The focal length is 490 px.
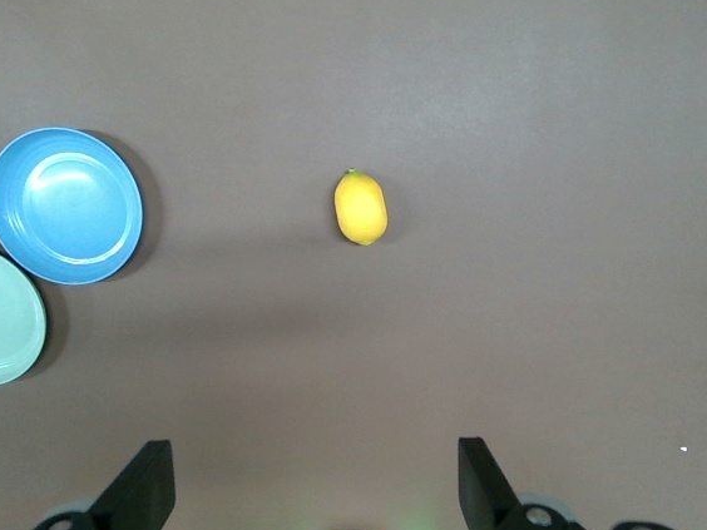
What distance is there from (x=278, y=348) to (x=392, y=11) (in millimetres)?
448

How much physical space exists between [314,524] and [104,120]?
63.4 centimetres

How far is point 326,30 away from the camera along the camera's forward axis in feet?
1.893

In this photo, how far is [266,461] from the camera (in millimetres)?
698

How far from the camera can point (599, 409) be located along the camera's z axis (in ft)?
2.197

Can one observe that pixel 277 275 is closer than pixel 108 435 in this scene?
Yes

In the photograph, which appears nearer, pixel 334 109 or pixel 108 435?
pixel 334 109

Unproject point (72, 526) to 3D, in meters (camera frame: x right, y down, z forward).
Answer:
(-0.060, 0.056, 0.102)

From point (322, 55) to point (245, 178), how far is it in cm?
17.7

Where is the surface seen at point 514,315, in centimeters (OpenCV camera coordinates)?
(21.4, 6.7, 64.5)

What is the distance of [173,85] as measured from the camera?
0.594 metres

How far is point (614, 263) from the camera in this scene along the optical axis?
0.627 m

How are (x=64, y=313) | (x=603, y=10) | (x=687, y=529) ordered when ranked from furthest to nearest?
(x=687, y=529), (x=64, y=313), (x=603, y=10)

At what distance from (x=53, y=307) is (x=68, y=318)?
0.98 inches

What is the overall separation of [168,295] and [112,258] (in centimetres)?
8.4

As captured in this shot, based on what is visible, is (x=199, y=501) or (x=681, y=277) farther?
(x=199, y=501)

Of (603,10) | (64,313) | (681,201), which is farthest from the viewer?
(64,313)

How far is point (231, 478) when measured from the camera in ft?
2.314

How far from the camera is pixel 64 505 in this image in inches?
28.44

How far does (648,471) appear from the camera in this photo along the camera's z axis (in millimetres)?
687

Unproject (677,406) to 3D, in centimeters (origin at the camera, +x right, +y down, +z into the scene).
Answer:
(44.7, 19.6, 66.6)

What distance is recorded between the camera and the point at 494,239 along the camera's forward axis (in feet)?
2.050

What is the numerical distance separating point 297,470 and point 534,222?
0.478 m
